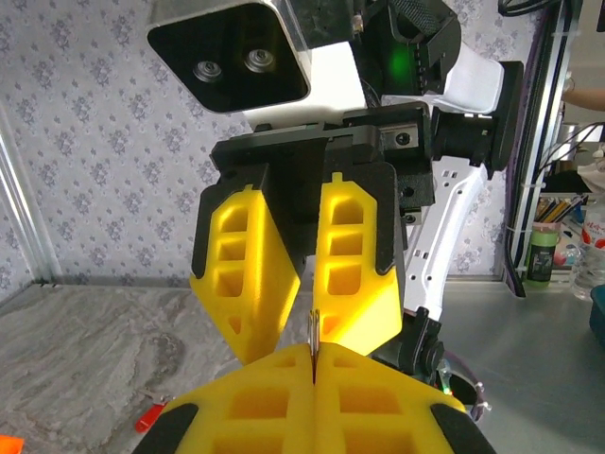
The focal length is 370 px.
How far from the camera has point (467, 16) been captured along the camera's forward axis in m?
0.59

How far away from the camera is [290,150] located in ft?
0.48

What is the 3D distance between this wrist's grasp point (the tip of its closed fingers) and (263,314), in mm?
37

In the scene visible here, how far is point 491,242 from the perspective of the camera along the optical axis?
73.8cm

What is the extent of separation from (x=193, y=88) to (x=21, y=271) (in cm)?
92.9

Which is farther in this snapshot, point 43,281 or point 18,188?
point 43,281

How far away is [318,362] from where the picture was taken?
79mm

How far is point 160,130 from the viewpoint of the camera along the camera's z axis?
718mm

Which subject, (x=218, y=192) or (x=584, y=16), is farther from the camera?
(x=584, y=16)

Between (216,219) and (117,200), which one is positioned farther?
(117,200)

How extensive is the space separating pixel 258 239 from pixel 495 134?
1.297 ft

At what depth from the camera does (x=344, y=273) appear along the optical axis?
11.7cm

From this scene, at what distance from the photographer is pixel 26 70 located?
27.28 inches

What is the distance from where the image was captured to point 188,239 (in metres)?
0.81

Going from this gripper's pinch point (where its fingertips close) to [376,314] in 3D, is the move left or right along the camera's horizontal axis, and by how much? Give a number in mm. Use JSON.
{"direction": "right", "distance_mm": 20}

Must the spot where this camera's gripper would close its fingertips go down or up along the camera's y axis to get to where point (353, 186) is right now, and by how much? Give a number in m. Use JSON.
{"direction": "up", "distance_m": 0.049}

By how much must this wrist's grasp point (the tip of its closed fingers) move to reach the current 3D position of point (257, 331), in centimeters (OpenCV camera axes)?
(-1.7, -0.1, 2.8)

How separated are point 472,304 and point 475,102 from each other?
0.42 metres

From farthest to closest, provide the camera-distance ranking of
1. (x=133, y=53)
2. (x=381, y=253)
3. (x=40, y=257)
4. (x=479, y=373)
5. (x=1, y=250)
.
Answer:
(x=40, y=257) → (x=1, y=250) → (x=133, y=53) → (x=479, y=373) → (x=381, y=253)

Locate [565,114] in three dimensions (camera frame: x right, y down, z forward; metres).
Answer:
(0.432, -0.188, 0.613)

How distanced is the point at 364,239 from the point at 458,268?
719 millimetres

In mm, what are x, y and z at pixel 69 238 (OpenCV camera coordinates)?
(-542, 26, 838)

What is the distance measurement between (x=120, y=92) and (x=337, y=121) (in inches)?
26.69

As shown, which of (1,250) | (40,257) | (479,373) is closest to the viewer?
(479,373)

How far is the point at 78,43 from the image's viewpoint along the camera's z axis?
665 mm

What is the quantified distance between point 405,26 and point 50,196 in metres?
0.84

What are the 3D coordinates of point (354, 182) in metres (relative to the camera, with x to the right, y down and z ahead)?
(0.016, -0.016, 0.128)
